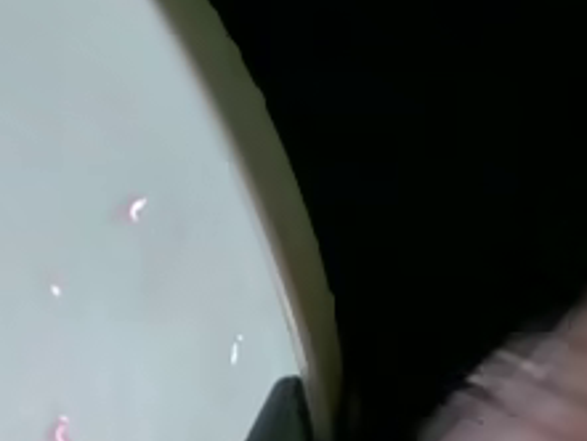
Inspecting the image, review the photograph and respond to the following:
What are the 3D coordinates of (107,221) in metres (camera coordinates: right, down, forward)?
(-0.023, 0.000, 0.108)

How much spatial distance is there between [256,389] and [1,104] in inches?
1.89

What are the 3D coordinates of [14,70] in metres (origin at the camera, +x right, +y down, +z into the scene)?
(-0.035, -0.019, 0.106)

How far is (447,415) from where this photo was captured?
0.462 feet

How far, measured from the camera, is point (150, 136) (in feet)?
0.33

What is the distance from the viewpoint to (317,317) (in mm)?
91

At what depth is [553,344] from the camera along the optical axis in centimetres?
12.7

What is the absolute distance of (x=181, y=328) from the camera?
107mm

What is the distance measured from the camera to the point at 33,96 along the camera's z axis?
4.19 inches

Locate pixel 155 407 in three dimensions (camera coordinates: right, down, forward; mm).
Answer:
(-18, 24, 114)

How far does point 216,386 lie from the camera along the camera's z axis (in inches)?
4.19

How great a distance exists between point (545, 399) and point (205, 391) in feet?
0.18

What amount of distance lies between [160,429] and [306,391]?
0.109 feet

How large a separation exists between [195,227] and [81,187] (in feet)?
0.06

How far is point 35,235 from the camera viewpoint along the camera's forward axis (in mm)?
115

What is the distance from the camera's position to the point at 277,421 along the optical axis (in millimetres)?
84
